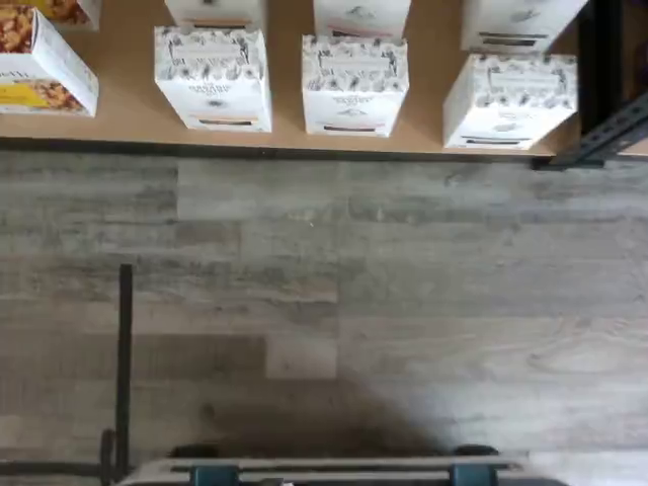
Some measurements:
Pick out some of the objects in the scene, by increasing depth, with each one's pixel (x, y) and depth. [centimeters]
1. white pasta box: [496, 101]; 69.6 cm
2. white pasta box: [214, 79]; 69.7 cm
3. white tea box: [351, 86]; 69.8 cm
4. white pasta box: [41, 74]; 72.9 cm
5. white pasta box: [503, 26]; 81.0 cm

